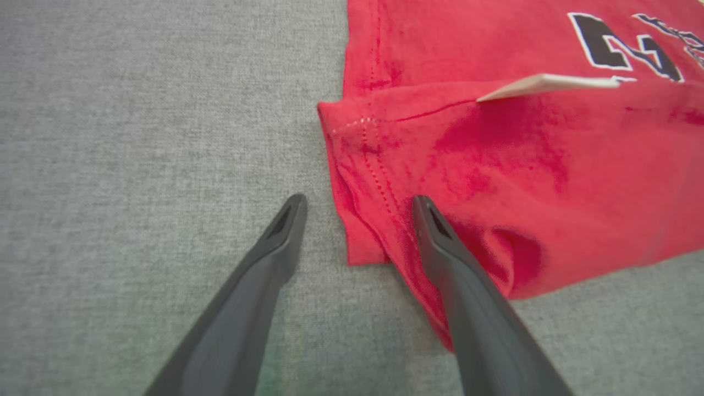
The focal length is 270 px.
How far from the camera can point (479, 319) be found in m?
0.061

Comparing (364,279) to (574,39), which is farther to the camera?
(574,39)

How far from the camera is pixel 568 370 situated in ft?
0.283

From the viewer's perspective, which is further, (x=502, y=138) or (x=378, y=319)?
(x=502, y=138)

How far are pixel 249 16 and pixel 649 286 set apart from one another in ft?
0.677

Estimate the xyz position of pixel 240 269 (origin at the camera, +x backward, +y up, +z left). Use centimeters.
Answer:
(-7.1, -2.1, 2.9)

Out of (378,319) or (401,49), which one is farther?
(401,49)

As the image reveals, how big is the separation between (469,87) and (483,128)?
18 mm

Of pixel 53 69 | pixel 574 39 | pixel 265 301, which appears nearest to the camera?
pixel 265 301

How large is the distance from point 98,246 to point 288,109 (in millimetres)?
78

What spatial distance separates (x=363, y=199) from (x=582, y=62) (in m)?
0.152

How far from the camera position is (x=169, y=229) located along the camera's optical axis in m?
0.086

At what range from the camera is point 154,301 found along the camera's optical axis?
7.8 cm

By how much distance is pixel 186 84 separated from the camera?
0.347 feet

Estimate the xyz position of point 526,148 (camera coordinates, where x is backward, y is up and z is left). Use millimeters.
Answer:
(-111, 17, -73)

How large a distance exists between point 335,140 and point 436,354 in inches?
3.12

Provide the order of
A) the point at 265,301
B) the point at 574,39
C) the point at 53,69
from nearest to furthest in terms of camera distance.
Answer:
the point at 265,301, the point at 53,69, the point at 574,39

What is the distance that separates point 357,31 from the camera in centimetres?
12.5

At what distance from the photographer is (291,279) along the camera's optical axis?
86 millimetres

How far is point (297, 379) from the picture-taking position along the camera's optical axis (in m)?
0.077

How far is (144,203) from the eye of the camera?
8.7 centimetres

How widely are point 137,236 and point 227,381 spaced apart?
0.058 metres

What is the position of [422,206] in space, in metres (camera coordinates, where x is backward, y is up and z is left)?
(-0.092, -0.006, -0.025)
